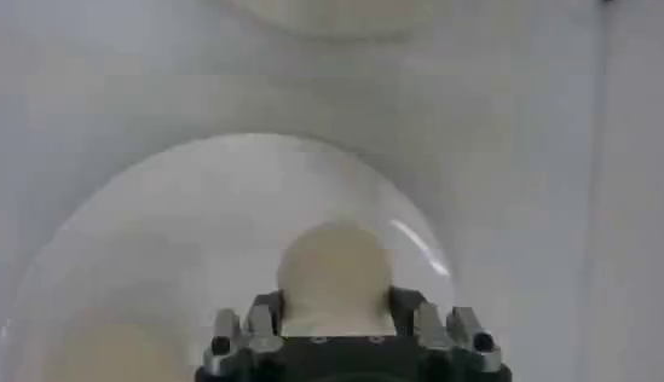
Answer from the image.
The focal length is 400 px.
<question>What's the camera's distance to the surface at (197, 73)? Give it in millimeters.</question>
<answer>288mm</answer>
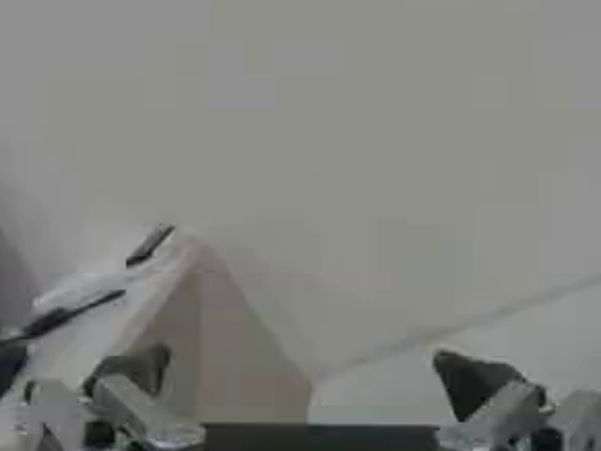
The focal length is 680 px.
<question>What's the camera's distance to the surface at (440, 408)? Give it in millimeters.</question>
<answer>623mm</answer>
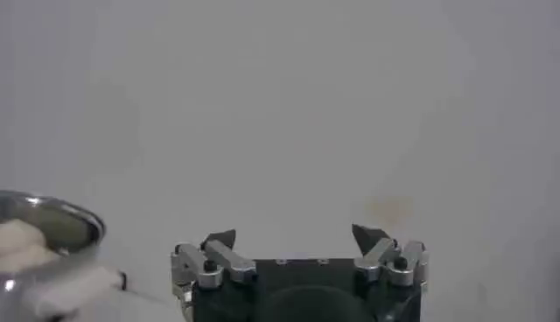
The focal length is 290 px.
<question>What's the camera's distance to the steamer near (53, 220)? Give it in millimeters.</question>
<answer>432mm</answer>
